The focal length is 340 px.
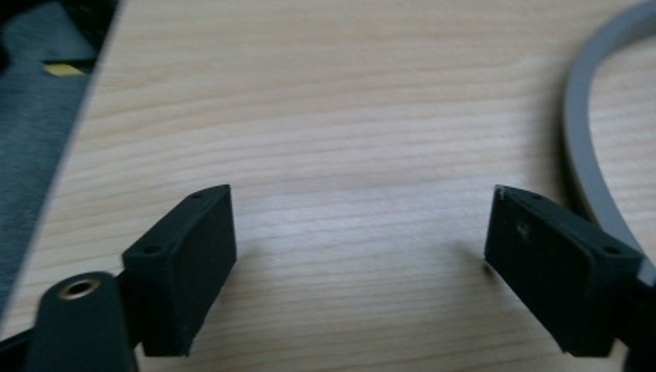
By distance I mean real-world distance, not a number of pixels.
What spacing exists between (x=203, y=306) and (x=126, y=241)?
0.055 metres

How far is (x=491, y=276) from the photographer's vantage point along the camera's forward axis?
0.101 meters

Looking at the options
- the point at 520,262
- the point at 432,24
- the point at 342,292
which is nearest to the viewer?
the point at 520,262

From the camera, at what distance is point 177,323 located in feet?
0.209

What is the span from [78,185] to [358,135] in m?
0.105

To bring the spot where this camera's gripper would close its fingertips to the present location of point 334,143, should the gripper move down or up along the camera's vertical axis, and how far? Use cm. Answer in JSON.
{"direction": "up", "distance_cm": 2.3}

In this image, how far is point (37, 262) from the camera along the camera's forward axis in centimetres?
10.8

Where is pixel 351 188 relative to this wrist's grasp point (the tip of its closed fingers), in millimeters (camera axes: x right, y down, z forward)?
(-2, -6, 5)

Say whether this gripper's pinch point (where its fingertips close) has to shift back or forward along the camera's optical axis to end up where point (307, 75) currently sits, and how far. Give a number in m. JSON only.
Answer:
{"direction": "forward", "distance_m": 0.033}

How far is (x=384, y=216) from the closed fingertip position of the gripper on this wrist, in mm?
9

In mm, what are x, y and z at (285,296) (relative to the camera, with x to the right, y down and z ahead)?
(-13, 33, 99)

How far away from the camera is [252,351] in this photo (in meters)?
0.092

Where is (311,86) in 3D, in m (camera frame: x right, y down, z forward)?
(-0.007, -0.043, 0.142)

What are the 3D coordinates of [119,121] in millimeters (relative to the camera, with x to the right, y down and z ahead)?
(-85, -27, 136)

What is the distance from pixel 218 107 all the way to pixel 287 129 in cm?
3.1

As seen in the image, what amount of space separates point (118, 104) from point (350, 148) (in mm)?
100

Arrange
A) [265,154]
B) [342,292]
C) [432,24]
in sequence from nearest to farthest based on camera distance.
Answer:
[342,292] < [265,154] < [432,24]

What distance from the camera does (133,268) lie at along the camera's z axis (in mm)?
60

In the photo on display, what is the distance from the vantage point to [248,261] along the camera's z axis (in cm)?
10.5

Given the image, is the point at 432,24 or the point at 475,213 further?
the point at 432,24

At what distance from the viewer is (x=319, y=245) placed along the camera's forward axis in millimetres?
107

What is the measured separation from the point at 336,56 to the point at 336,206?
0.247 feet

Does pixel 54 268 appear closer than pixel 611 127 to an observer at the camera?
Yes

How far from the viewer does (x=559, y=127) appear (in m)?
0.128

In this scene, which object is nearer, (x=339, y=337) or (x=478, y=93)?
(x=339, y=337)

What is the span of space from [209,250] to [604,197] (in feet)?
0.360

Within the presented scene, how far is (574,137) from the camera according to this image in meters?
0.108
